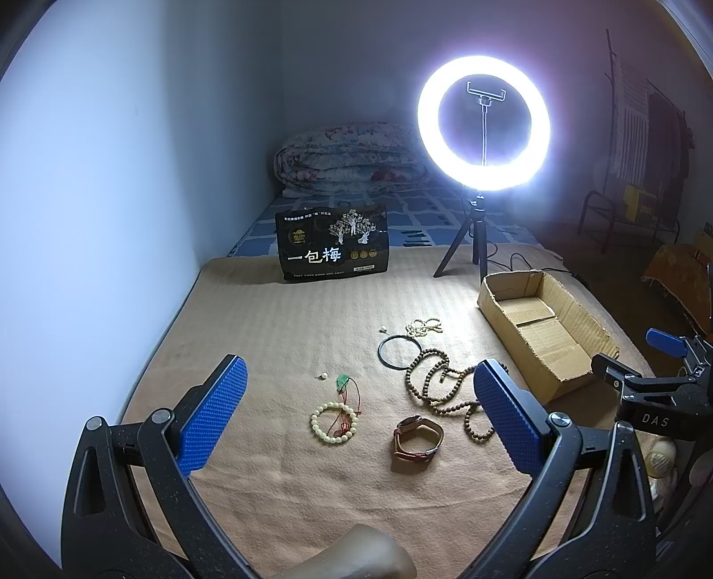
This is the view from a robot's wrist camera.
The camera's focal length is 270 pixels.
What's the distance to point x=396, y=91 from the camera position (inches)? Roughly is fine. 53 inches
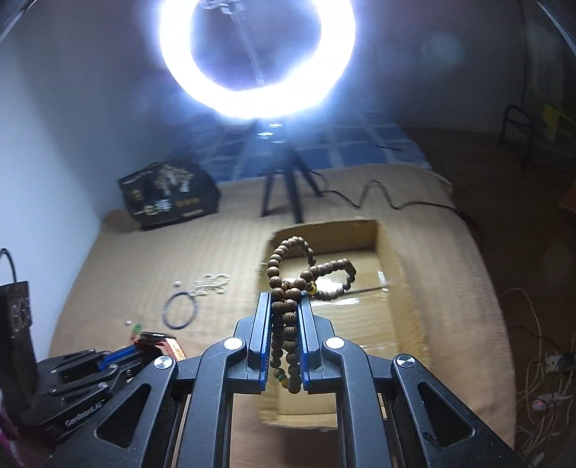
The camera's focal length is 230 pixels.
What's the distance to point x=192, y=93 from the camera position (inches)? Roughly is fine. 11 inches
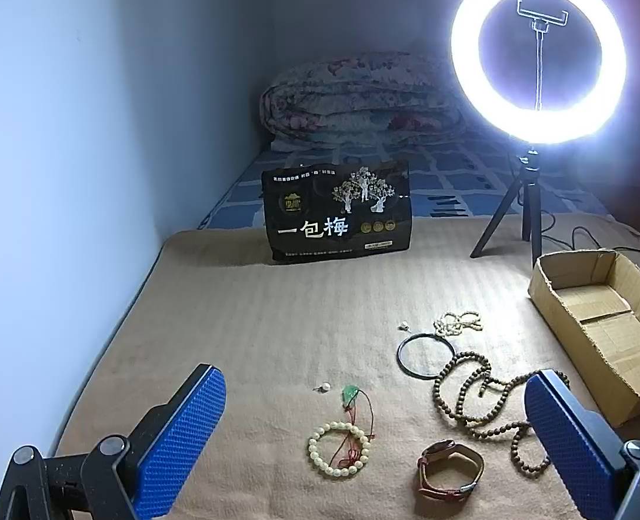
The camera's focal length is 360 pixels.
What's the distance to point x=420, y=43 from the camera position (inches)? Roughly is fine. 54 inches
